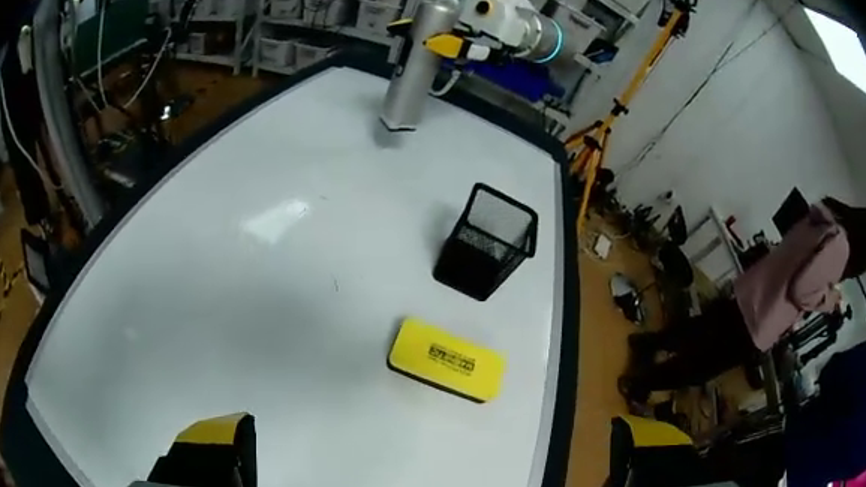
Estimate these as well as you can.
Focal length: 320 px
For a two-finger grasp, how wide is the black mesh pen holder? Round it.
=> 7 centimeters
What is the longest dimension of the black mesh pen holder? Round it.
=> 12 centimeters
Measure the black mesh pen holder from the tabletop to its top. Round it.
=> 10 centimeters
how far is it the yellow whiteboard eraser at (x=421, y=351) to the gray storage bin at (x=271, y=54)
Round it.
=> 255 centimeters
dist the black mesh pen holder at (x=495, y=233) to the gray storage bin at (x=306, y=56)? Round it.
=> 225 centimeters
